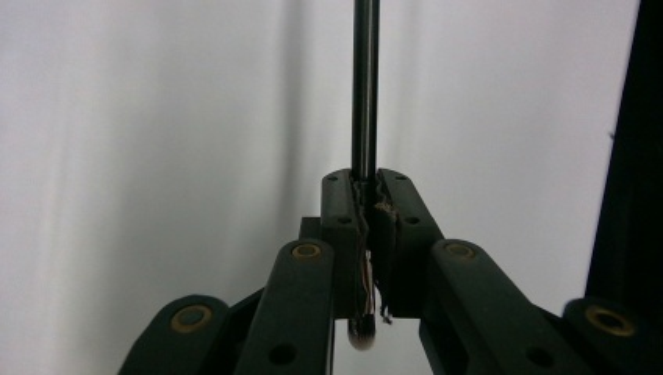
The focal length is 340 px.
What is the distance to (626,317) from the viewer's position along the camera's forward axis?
5.6cm

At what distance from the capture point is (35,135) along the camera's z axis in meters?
0.151

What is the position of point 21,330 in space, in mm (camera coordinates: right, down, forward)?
(-141, 66, 154)

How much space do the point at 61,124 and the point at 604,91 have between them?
0.259 meters

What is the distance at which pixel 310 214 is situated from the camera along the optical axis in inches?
6.30

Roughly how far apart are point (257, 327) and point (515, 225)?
6.11 inches

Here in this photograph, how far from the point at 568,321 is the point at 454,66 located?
0.440 ft

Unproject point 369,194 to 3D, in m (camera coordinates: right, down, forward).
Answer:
(0.011, 0.002, 0.098)

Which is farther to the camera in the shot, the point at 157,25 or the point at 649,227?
the point at 649,227

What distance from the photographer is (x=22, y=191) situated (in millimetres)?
152

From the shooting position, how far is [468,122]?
6.42 inches

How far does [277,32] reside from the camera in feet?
0.509

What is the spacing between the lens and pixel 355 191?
0.310 ft

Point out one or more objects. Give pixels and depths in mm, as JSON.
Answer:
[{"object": "rod", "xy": [365, 86], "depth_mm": 90}]

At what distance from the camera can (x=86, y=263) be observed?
6.09 inches

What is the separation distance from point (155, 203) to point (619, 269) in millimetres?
236

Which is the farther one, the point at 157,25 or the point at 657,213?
the point at 657,213
